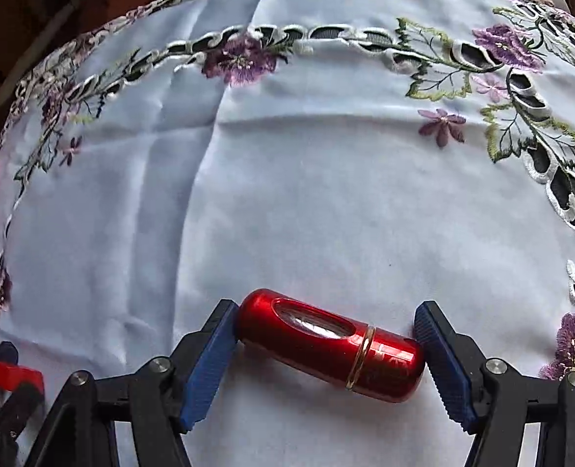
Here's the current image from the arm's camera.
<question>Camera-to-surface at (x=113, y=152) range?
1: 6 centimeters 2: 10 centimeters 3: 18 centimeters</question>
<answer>3</answer>
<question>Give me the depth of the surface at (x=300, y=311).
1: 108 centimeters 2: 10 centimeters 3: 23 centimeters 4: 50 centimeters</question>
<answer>2</answer>
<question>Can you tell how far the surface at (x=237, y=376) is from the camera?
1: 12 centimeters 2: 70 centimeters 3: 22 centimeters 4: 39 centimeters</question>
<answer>1</answer>
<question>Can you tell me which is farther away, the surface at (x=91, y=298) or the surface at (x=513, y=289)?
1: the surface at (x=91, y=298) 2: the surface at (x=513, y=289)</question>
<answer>1</answer>
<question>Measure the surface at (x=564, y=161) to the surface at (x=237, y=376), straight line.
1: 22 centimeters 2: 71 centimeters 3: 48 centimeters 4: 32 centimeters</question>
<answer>1</answer>
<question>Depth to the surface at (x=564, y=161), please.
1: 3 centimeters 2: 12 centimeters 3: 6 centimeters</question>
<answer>2</answer>
